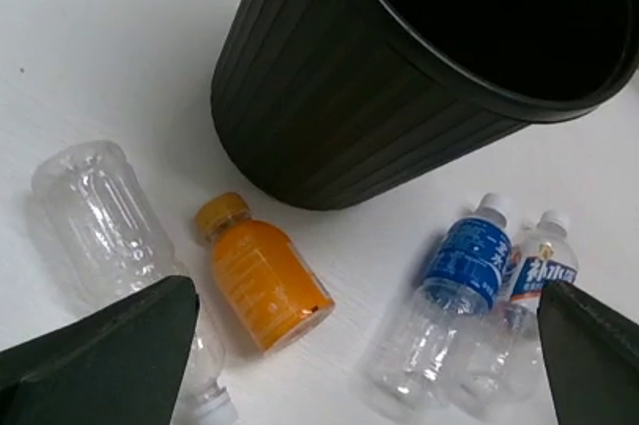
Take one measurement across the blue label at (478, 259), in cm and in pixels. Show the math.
True span ≈ 5.8 cm
Edges: (441, 245), (503, 269)
Span in the image = √((503 - 441)² + (269 - 245)²) = 66 px
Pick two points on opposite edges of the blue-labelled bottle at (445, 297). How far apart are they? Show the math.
True span ≈ 6.1 cm
Edges: (421, 285), (483, 317)
Span in the image = √((483 - 421)² + (317 - 285)²) = 70 px
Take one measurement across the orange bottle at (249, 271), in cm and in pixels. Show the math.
True span ≈ 6.0 cm
Edges: (222, 292), (291, 242)
Span in the image = √((291 - 222)² + (292 - 242)²) = 85 px
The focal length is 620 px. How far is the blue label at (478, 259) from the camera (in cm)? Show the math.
Depth = focal length × true span / span in the image = 620 × 5.8 / 66 = 54.5 cm
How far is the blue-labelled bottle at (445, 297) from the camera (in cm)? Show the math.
Depth = focal length × true span / span in the image = 620 × 6.1 / 70 = 54.0 cm
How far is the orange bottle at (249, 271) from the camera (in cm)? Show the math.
Depth = focal length × true span / span in the image = 620 × 6.0 / 85 = 43.8 cm
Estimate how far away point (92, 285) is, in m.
0.400
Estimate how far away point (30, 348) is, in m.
0.099
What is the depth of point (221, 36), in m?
0.535
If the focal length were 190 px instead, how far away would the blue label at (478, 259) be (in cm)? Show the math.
Depth = focal length × true span / span in the image = 190 × 5.8 / 66 = 16.7 cm
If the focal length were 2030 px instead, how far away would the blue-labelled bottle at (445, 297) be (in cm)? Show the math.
Depth = focal length × true span / span in the image = 2030 × 6.1 / 70 = 176.9 cm
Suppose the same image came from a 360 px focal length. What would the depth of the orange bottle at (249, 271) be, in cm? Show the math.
Depth = focal length × true span / span in the image = 360 × 6.0 / 85 = 25.4 cm
